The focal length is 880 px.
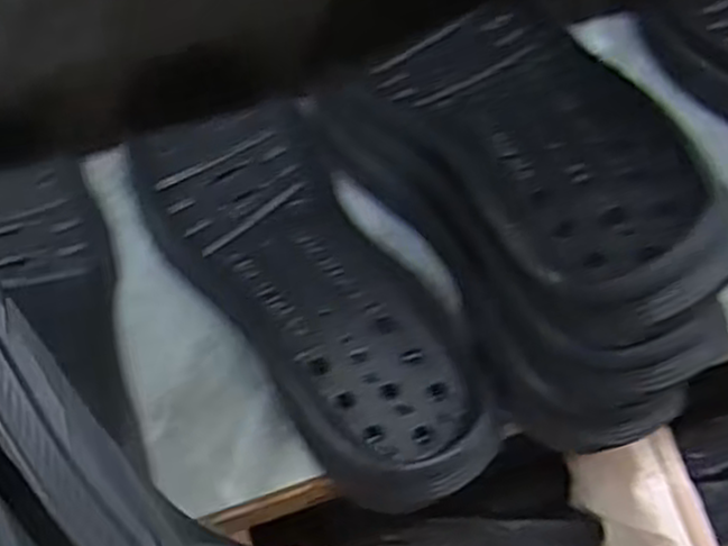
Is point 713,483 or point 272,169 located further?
point 713,483

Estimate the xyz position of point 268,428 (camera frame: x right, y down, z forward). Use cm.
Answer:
(-5.0, 8.2, 46.4)

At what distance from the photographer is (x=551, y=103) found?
46.5 cm

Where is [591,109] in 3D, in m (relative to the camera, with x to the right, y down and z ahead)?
(0.114, -0.082, 0.451)

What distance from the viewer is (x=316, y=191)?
1.706 feet

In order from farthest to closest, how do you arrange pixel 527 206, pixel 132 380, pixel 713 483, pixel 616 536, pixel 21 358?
1. pixel 713 483
2. pixel 616 536
3. pixel 132 380
4. pixel 527 206
5. pixel 21 358

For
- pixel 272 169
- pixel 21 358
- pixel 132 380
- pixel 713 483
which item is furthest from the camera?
pixel 713 483

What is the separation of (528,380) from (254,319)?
15.0 cm

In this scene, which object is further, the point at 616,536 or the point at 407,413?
the point at 616,536

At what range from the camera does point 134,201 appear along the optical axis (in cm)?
52.3

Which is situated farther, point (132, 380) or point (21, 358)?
point (132, 380)

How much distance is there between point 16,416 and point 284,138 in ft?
1.038

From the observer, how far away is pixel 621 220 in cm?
39.9

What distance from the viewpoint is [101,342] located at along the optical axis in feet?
1.555

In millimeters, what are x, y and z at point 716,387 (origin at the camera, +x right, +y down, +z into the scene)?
(426, 138, 1088)

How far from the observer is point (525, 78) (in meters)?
0.482

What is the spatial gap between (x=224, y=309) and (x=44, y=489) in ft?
0.792

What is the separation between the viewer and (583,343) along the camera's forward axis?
1.310 feet

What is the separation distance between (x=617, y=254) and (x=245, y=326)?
0.660ft

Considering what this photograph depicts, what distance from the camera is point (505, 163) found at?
450 mm

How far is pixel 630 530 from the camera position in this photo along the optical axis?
94.9 cm

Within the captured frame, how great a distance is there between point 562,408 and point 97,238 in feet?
0.907

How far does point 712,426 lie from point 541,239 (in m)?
0.791
